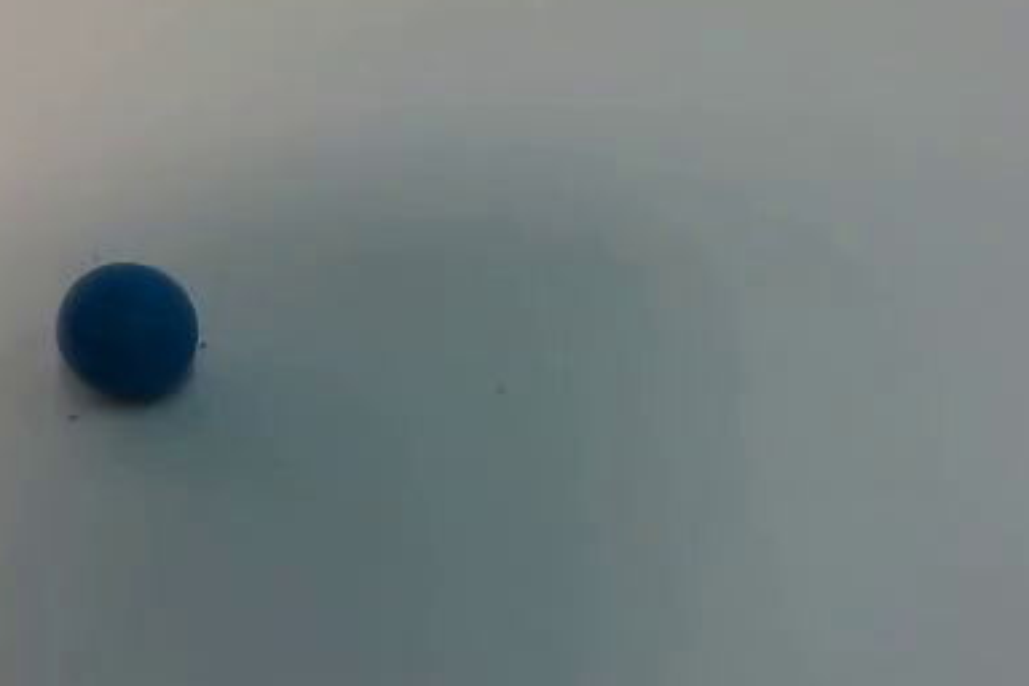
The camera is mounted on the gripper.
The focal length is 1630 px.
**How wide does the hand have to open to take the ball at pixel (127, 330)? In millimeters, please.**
Somewhere near 43 mm.

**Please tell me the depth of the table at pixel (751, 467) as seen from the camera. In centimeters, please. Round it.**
49 cm, roughly.

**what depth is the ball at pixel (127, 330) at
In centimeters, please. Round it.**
I'd estimate 49 cm.

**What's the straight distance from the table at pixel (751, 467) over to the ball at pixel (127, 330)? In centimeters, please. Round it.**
Just about 19 cm.

